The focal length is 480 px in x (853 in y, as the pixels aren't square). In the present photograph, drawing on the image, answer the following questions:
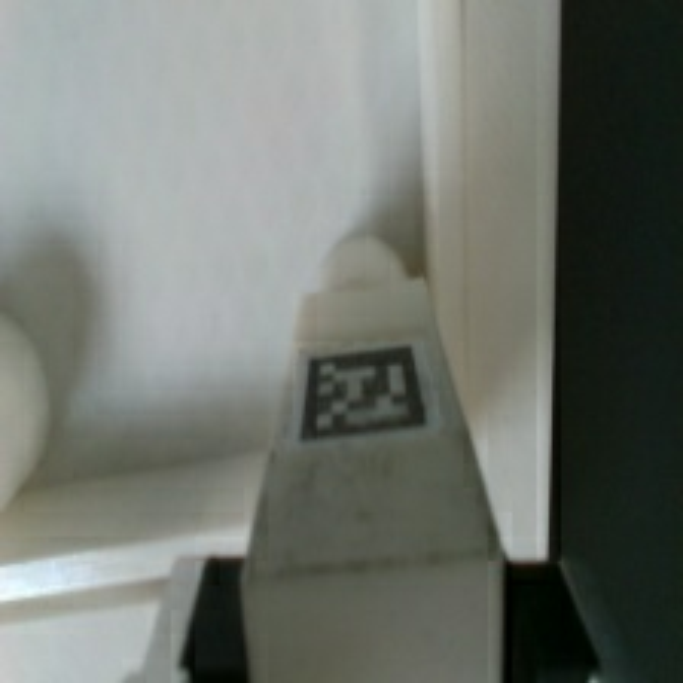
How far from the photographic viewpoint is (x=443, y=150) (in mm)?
108

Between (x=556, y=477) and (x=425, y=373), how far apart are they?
91mm

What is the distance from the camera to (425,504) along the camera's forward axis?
0.060 meters

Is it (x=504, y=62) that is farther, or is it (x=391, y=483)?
(x=504, y=62)

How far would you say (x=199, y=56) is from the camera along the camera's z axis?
12.9 centimetres

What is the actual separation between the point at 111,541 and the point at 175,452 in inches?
0.96

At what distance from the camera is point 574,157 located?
134 millimetres

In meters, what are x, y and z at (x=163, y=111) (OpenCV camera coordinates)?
(-0.050, -0.035, 0.132)

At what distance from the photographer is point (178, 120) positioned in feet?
0.433

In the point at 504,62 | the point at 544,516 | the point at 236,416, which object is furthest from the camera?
the point at 236,416

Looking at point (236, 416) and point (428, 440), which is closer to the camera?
point (428, 440)

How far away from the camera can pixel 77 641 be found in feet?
0.450

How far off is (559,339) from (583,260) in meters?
0.015

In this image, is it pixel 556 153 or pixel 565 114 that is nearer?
pixel 556 153

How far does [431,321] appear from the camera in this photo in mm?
97

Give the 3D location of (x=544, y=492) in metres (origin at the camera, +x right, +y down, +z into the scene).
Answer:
(0.051, 0.023, 0.125)

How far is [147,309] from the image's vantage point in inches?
5.63

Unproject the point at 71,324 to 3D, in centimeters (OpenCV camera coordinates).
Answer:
(-8.2, -0.2, 14.5)

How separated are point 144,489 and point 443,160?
10.4cm

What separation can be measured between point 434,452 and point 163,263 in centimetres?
10.0

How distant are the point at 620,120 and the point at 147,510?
14.6cm

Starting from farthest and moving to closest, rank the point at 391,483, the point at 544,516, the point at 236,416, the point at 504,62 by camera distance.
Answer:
the point at 236,416 → the point at 544,516 → the point at 504,62 → the point at 391,483

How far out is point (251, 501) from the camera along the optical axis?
0.136 m
